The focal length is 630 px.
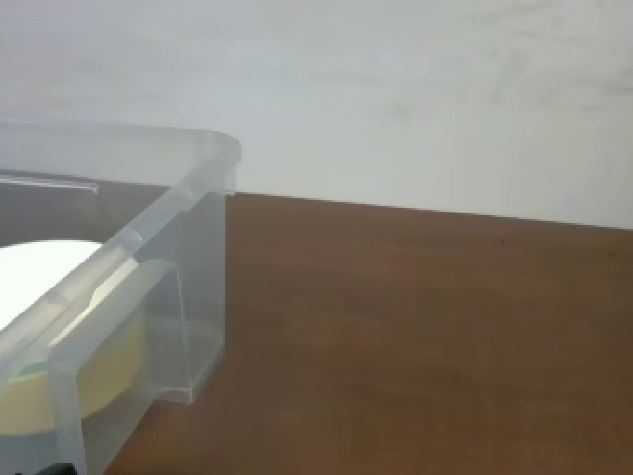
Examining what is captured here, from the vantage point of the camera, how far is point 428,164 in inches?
23.77

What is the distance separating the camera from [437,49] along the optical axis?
55.6 cm

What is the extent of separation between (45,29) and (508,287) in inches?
19.95

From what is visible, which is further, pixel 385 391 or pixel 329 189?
pixel 329 189

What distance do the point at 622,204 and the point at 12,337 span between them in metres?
0.536

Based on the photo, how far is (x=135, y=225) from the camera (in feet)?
0.906

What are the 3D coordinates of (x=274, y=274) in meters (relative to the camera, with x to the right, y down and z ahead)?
(-0.032, 0.030, 0.506)

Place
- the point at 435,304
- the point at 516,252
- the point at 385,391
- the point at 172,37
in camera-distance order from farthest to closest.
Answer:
the point at 172,37, the point at 516,252, the point at 435,304, the point at 385,391

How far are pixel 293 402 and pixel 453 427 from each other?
9.4cm

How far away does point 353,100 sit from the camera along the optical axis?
59.6 centimetres

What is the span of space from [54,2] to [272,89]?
0.221m

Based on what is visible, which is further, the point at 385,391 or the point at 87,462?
the point at 385,391

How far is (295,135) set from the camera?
0.626 meters

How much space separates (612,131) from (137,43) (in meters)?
0.454

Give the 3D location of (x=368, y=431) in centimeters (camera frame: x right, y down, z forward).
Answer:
(3.0, 10.9, 34.3)

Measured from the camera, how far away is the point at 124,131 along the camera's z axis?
391 millimetres

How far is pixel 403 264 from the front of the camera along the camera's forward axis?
0.516 m

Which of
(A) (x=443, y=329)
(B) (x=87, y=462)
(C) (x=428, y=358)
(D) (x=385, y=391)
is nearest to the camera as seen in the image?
(B) (x=87, y=462)

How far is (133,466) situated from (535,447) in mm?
214

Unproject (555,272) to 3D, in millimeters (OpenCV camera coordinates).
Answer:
(199, 29, 501)

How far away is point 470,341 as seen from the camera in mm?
416

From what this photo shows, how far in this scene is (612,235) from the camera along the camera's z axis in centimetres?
56.0

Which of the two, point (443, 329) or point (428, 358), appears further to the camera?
point (443, 329)
